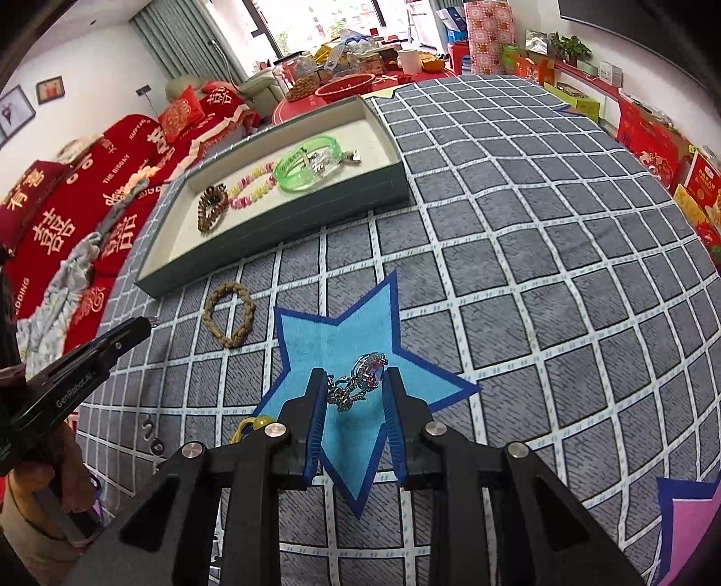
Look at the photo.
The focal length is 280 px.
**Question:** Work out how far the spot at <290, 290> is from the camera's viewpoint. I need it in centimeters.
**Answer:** 19.4 cm

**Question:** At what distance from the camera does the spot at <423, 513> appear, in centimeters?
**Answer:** 10.2 cm

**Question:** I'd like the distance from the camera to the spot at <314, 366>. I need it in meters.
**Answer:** 0.159 m

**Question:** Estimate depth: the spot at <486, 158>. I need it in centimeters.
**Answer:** 20.1 cm

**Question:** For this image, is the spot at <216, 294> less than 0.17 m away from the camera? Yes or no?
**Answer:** no

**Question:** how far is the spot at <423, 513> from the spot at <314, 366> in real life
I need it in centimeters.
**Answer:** 10.2 cm

